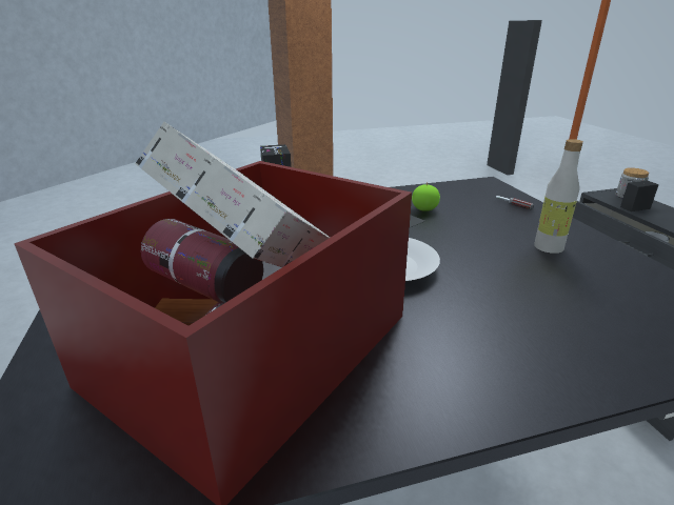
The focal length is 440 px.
**As seen in the photo, which lies farther from the camera: the box at (228, 199) or the bottle at (559, 201)?**
The bottle.

**As seen in the photo, which lies farther from the camera: the jar at (199, 260) or the spot at pixel (399, 323)?**
The spot at pixel (399, 323).

**As seen in the photo, which lies farther from the camera: the spot at pixel (166, 304) or the spot at pixel (149, 450)?**
The spot at pixel (166, 304).

**As seen in the photo, which lies farther from the camera: the spot at pixel (629, 207) or the spot at pixel (289, 125)?**
The spot at pixel (289, 125).

